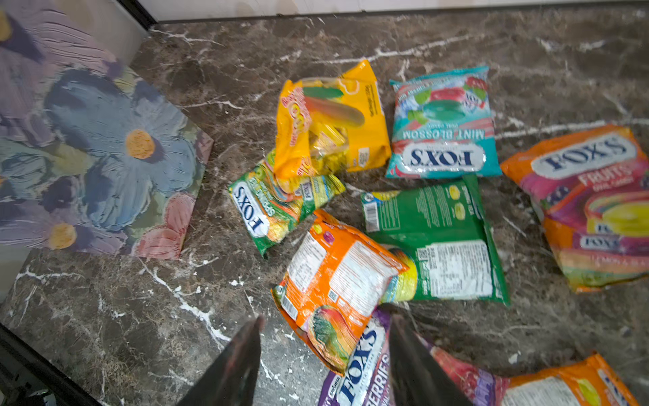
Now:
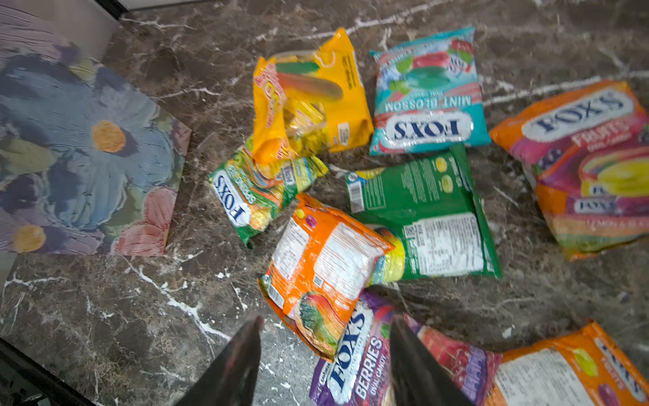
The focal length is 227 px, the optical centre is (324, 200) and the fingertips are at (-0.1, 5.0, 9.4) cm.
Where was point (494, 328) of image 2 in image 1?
[501, 353]
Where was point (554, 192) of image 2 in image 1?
[561, 226]
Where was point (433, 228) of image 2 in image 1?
[445, 252]
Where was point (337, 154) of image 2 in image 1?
[353, 173]
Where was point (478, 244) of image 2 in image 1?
[488, 270]
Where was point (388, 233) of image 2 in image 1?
[402, 254]
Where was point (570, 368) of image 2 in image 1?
[574, 397]
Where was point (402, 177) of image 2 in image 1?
[417, 201]
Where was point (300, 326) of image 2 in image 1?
[312, 338]
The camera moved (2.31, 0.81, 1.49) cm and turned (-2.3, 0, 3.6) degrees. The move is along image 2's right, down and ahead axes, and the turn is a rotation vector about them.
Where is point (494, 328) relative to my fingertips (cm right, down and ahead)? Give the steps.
Same point in image 1: (501, 353)
Lens distortion: small
Without the rotation = (501, 353) rotated by (2.3, 0, -3.6) degrees = (505, 329)
Parallax in x = 505 - 494 = 11 px
Pixels from centre = 505 - 324 = 181 px
Depth = (focal length * move right - pixels from centre * move ahead) / parallax = (227 * 2.31 - 181 * 1.49) / 11 = (524.37 - 269.69) / 11 = 254.68 / 11 = 23.2 cm
Right of the camera ≈ 17.5 cm
Down from the camera ≈ 12.2 cm
From the fingertips = (right, down, depth) - fingertips = (17.5, 12.2, 23.2) - (-0.1, 5.0, 9.4) = (17.6, 7.2, 13.8) cm
Between the fingers? no
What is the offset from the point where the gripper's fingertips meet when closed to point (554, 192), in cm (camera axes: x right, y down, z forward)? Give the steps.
Same point in image 1: (561, 226)
Lens distortion: small, but non-square pixels can throw off triangulation
Depth by eye ≈ 21.5 cm
Right of the camera = (x - centre x) * depth / focal length = (554 - 324) * 21.5 / 227 = 21.8 cm
Down from the camera = (y - centre y) * depth / focal length = (192 - 200) * 21.5 / 227 = -0.8 cm
From the fingertips = (right, down, depth) - fingertips = (21.8, -0.8, 21.5) - (-0.1, 5.0, 9.4) = (21.9, -5.8, 12.1) cm
Between the fingers? no
